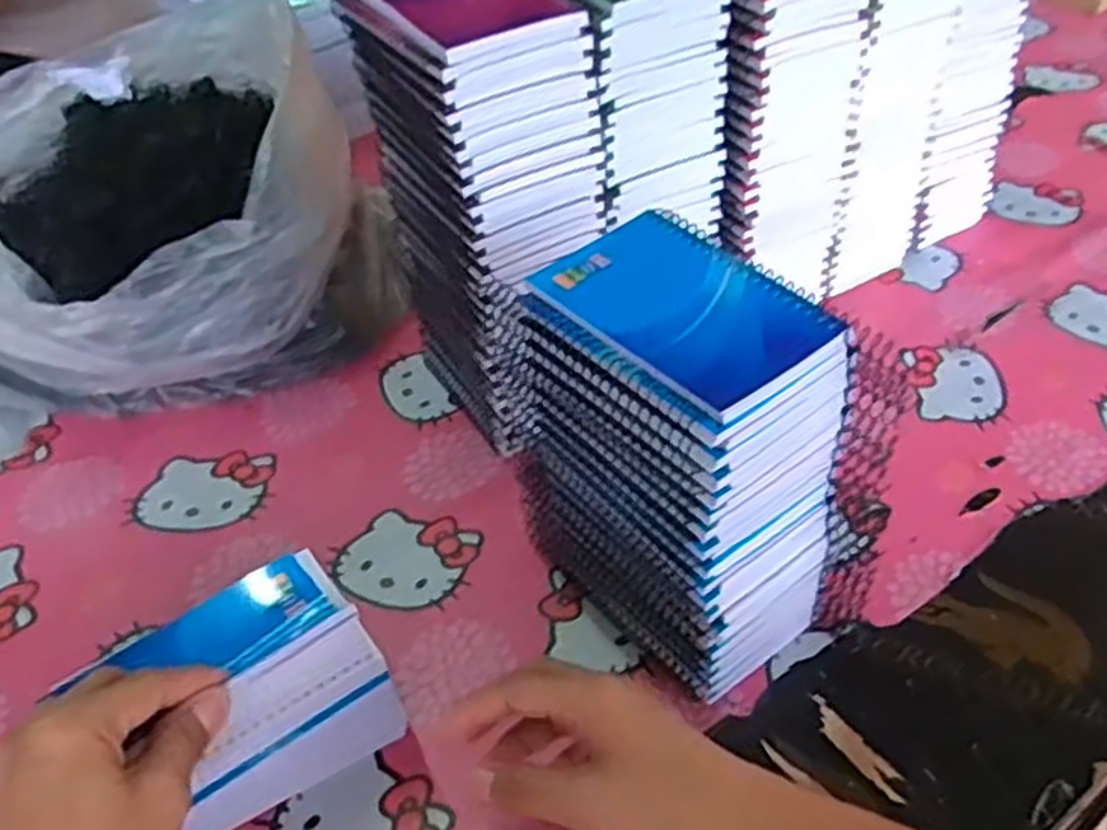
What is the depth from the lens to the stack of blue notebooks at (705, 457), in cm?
49.6
